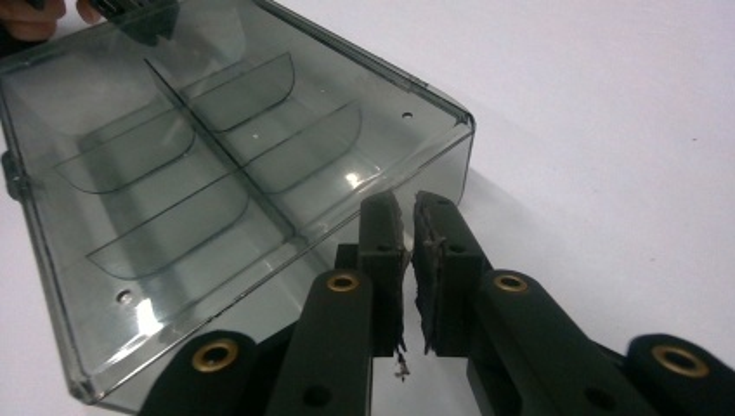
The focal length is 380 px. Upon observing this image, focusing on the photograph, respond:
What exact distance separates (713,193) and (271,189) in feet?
0.604

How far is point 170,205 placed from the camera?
0.171 m

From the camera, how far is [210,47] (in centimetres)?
23.6

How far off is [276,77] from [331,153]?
0.073m

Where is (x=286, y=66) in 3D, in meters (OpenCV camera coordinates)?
(-0.044, -0.078, 0.209)

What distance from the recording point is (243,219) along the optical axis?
0.532ft

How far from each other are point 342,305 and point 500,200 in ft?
0.368

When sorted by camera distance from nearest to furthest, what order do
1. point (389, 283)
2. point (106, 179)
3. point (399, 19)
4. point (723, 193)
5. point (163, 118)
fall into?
point (389, 283)
point (723, 193)
point (106, 179)
point (163, 118)
point (399, 19)

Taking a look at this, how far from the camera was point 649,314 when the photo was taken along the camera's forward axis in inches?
4.88

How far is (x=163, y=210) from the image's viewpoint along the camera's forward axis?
168 millimetres

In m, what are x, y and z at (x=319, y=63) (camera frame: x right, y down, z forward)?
(-0.022, -0.068, 0.178)

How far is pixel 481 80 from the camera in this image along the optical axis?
211mm

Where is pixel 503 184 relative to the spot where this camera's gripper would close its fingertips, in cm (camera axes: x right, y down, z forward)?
(5.0, -1.7, 5.1)

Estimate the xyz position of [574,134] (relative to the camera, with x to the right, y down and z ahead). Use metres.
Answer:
(0.099, -0.035, 0.178)

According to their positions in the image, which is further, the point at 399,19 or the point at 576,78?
the point at 399,19

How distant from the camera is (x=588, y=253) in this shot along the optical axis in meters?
0.139

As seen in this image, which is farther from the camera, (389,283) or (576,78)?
(576,78)

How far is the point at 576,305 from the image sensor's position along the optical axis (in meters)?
0.128

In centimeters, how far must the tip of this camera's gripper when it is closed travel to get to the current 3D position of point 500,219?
6.0

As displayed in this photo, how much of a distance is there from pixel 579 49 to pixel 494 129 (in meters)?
0.091

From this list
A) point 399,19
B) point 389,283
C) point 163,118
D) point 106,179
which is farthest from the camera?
point 399,19

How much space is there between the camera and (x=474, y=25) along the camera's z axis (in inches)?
9.88

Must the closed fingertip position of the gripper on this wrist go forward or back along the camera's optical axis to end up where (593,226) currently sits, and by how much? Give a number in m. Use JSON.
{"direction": "forward", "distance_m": 0.034}

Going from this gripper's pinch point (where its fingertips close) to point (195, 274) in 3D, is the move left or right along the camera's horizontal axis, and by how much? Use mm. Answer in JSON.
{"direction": "left", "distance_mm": 76}

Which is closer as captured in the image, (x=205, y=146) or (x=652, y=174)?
(x=652, y=174)

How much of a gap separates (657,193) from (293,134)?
165 millimetres

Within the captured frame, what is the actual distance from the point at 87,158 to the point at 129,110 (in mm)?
44
